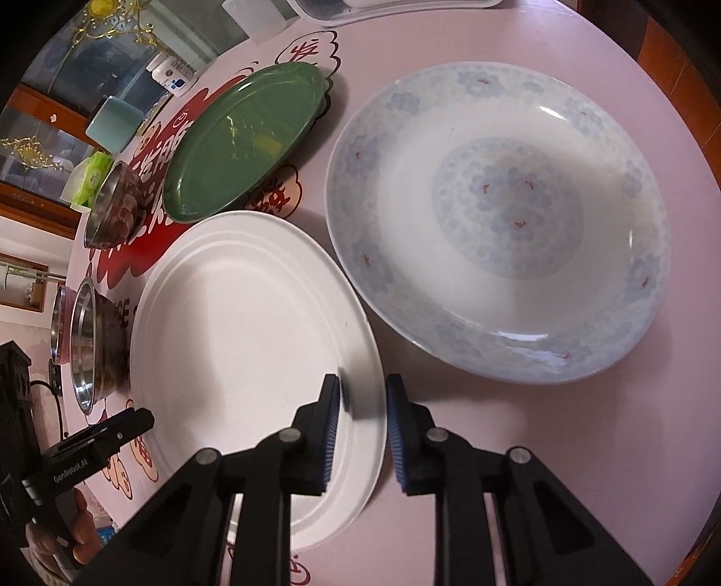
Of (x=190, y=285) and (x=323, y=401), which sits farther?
(x=190, y=285)

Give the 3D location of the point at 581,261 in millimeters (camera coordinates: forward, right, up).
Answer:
(100, 105, 23)

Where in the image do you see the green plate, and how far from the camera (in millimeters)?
(244, 140), 186 millimeters

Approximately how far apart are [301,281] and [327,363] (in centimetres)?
4.2

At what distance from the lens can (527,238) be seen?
11.0 cm

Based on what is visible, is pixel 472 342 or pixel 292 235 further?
pixel 292 235

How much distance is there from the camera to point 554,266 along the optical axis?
10.5 centimetres

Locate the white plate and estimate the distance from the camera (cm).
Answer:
(244, 311), 15.6 cm

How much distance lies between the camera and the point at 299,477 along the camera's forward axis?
6.4cm

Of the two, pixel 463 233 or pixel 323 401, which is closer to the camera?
pixel 323 401

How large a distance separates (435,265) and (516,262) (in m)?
0.039

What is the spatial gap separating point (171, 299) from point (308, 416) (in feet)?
0.528

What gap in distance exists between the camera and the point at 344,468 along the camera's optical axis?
4.49 inches

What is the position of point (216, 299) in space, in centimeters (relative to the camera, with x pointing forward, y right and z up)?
(16.4, -9.6, 0.7)

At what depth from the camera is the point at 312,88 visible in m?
0.159

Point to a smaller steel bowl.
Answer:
(115, 208)

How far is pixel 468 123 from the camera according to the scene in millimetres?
122

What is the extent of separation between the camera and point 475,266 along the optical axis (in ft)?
0.392

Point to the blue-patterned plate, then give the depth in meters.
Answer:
(505, 221), 0.114 meters

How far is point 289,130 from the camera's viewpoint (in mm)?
167

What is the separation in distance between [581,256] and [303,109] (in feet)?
0.673

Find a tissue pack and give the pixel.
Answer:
[90,174]
